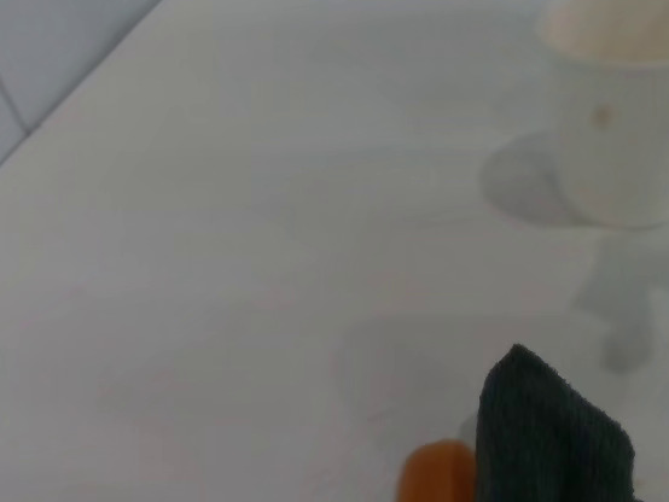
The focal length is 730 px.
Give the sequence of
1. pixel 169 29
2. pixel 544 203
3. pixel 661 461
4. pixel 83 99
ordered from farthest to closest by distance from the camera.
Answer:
pixel 169 29 → pixel 83 99 → pixel 544 203 → pixel 661 461

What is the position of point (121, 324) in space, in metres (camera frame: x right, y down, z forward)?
(-0.092, 0.031, 0.315)

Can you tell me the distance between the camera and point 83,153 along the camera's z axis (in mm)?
420

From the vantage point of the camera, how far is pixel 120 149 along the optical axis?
0.419 metres

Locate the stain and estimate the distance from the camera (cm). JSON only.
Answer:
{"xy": [601, 116], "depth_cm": 27.0}

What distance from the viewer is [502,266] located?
305mm

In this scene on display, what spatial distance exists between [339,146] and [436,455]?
190mm

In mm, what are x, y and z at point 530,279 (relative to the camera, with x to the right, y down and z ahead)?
(78, 11, 297)

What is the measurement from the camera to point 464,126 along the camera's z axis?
1.252ft

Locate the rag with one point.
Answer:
[553, 457]

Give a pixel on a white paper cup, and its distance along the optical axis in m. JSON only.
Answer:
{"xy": [623, 95], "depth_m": 0.260}

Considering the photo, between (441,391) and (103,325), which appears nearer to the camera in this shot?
(441,391)

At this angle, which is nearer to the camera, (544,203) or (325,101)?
(544,203)

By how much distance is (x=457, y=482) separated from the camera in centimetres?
23.7

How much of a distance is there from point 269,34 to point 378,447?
327 millimetres

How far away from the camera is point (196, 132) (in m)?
0.419

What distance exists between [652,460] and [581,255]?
0.094m

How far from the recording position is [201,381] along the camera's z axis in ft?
0.936

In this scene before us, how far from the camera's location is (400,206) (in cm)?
34.3

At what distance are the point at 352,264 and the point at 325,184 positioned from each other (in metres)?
0.061
